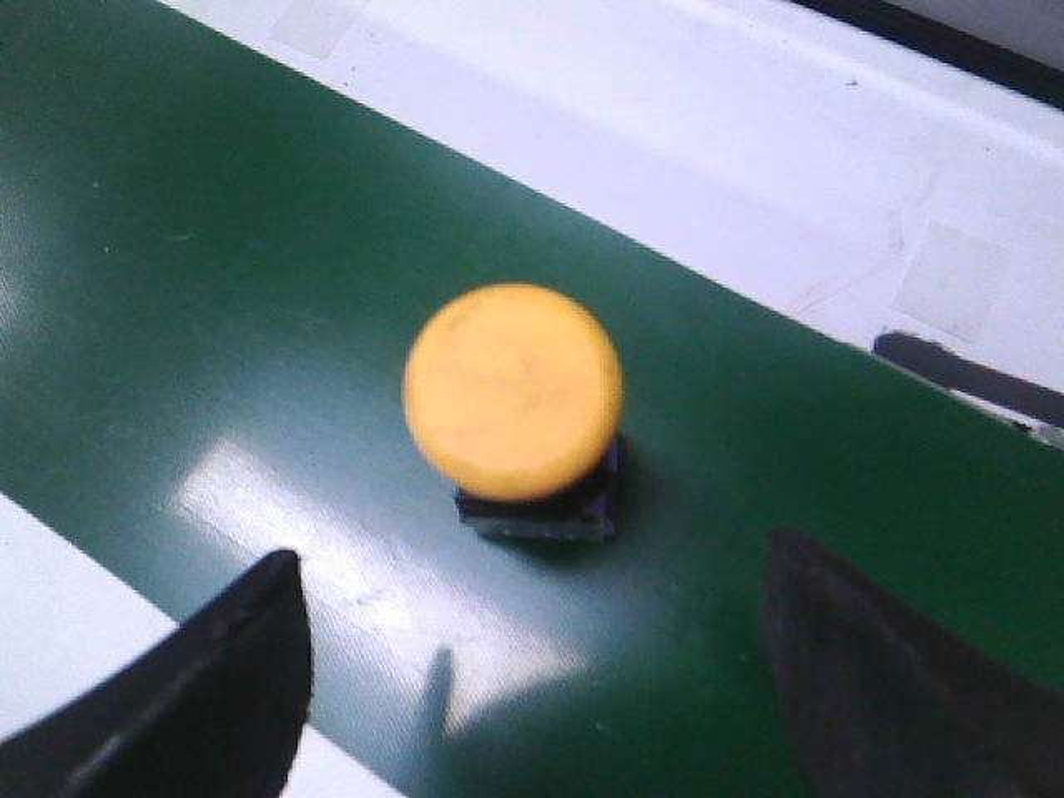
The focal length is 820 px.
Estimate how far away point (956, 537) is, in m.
0.20
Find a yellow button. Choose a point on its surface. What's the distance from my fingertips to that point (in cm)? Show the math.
Where the fingertips would meet: at (547, 604), depth: about 11.7 cm
Yellow button: at (511, 383), depth: about 14.8 cm
Ahead = object depth - fingertip depth = 14.8 - 11.7 = 3.1 cm
Right of the fingertips: about -0.6 cm
Down from the fingertips: about -3.1 cm
Straight-line distance = sqrt(ahead^2 + right^2 + down^2) = sqrt(3.1^2 + (-0.6)^2 + (-3.1)^2) = 4.4 cm
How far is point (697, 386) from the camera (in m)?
0.21
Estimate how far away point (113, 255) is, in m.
0.24
